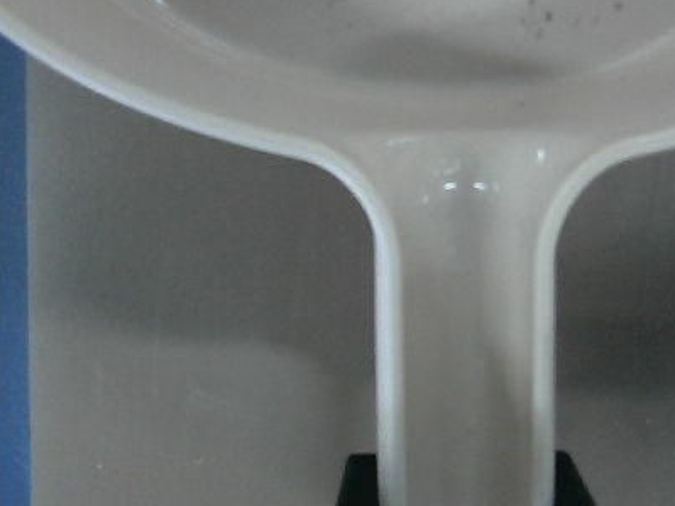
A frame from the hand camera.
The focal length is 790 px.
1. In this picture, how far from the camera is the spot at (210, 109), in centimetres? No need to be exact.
approximately 15 cm
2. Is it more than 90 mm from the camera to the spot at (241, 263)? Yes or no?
yes
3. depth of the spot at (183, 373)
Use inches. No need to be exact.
approximately 8 in
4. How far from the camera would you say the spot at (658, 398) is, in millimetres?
approximately 203 mm
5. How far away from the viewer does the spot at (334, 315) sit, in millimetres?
approximately 205 mm
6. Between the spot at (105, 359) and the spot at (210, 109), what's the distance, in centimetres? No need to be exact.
approximately 9 cm
